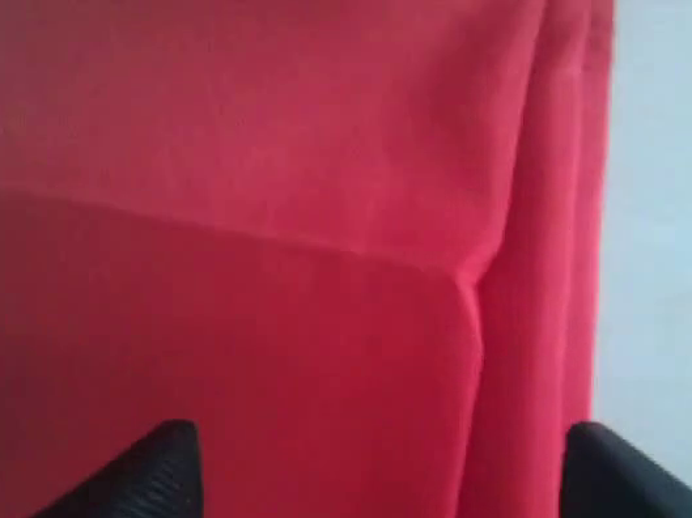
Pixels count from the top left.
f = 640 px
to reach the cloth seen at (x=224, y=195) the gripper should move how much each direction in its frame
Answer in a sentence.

Shift 1.7 inches left, 1.4 inches up and 3.1 inches forward.

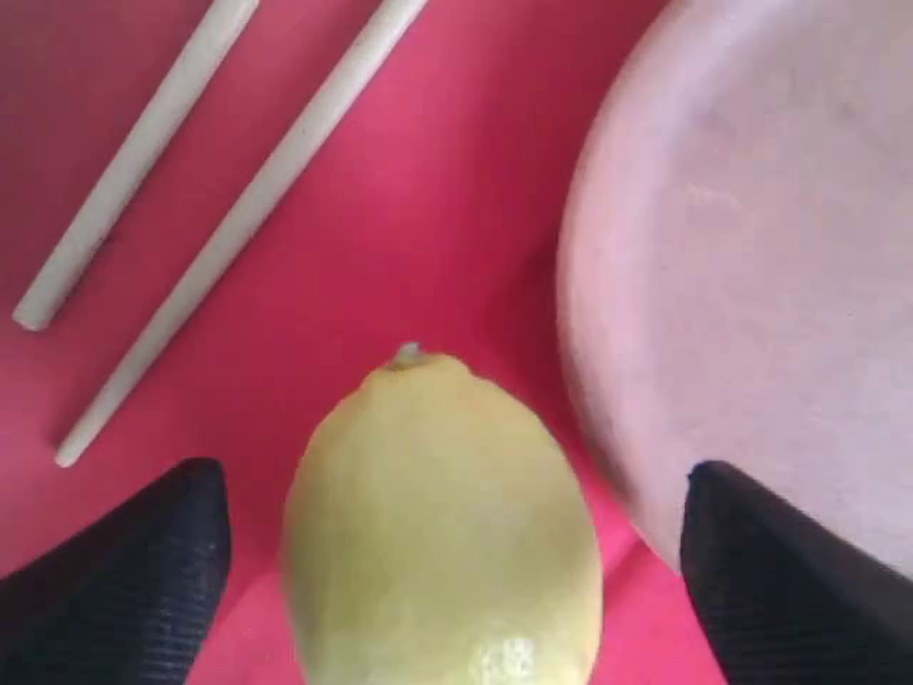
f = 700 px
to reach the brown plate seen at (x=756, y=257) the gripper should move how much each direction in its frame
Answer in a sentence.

Shift 2.3 inches right, 1.4 inches up and 1.2 inches forward.

